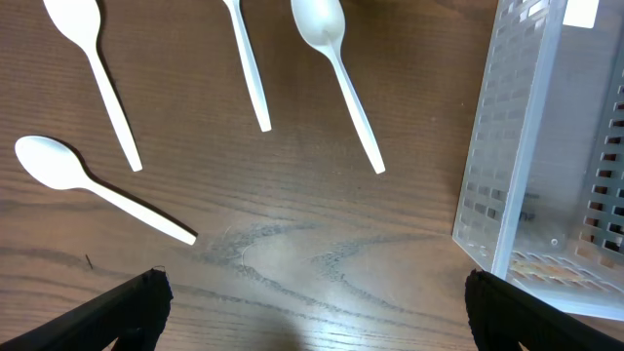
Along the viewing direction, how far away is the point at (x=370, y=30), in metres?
Maybe 0.256 metres.
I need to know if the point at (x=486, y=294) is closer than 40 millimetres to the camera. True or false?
false
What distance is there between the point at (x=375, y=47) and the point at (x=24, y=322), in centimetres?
I'd say 38.9 centimetres.
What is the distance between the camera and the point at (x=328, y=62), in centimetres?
Maybe 25.8 centimetres.
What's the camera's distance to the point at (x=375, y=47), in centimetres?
25.7 centimetres, roughly.
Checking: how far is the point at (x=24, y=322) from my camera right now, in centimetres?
That's 28.1 centimetres.
